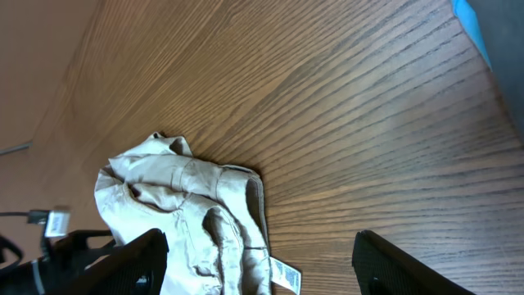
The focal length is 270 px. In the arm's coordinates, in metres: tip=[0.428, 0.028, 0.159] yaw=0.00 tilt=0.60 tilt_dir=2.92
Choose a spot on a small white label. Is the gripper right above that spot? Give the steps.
Small white label: pixel (59, 216)
Where the gripper would land: (369, 138)
Error right in the picture ≈ -0.398 m
Error up in the picture ≈ -0.159 m
Picture right, in the arm's axes = (cos(yaw), sin(yaw)) = (cos(0.00), sin(0.00)) = (1.000, 0.000)
Picture up, in the arm's axes = (-sin(yaw), cos(yaw)) = (0.000, 1.000)
Move = error right × picture right + error up × picture up = -0.398 × (1.000, 0.000) + (-0.159) × (0.000, 1.000) = (-0.398, -0.159) m
Goal = tip + move = (0.428, 0.028) + (-0.398, -0.159) = (0.030, -0.131) m
Length of the move = √((-0.398)² + (-0.159)²) = 0.429 m
Lined up (within 0.02 m)? 0.429 ≥ 0.02, so no
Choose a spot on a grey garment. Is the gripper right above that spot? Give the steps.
Grey garment: pixel (166, 191)
Where the gripper would land: (369, 138)
Error right in the picture ≈ -0.218 m
Error up in the picture ≈ -0.091 m
Picture right, in the arm's axes = (cos(yaw), sin(yaw)) = (cos(0.00), sin(0.00)) = (1.000, 0.000)
Picture up, in the arm's axes = (-sin(yaw), cos(yaw)) = (0.000, 1.000)
Move = error right × picture right + error up × picture up = -0.218 × (1.000, 0.000) + (-0.091) × (0.000, 1.000) = (-0.218, -0.091) m
Goal = tip + move = (0.428, 0.028) + (-0.218, -0.091) = (0.210, -0.063) m
Length of the move = √((-0.218)² + (-0.091)²) = 0.236 m
Lined up (within 0.02 m)? 0.236 ≥ 0.02, so no
